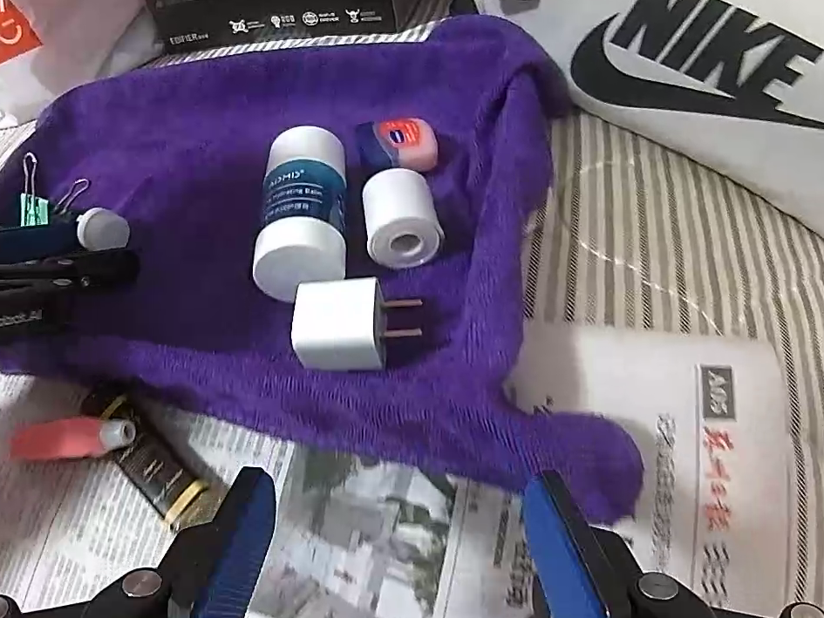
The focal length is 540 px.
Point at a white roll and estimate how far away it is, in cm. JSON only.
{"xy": [401, 220], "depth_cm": 19.5}
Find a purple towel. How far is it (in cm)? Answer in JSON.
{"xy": [169, 145], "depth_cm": 29.8}
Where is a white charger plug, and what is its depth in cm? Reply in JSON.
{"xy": [338, 318], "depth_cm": 17.7}
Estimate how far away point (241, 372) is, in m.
0.163
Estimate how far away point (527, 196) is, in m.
0.199
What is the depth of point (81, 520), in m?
0.181
